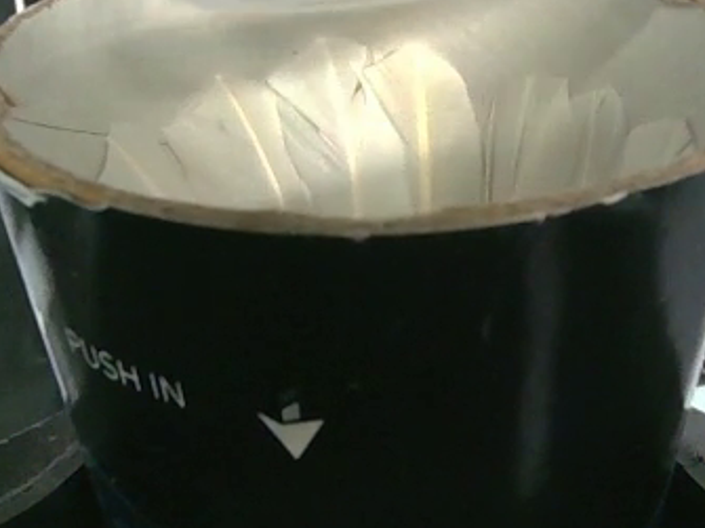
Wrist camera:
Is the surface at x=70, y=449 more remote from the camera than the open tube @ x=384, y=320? yes
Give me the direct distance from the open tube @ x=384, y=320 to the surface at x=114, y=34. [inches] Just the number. 2.0
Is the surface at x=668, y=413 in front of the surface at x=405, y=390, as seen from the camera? no
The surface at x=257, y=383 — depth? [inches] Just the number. 2.2
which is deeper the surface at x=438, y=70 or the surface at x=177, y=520 surface at x=438, y=70
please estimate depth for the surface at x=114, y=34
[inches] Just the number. 3.4
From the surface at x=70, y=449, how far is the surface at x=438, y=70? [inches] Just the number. 2.4
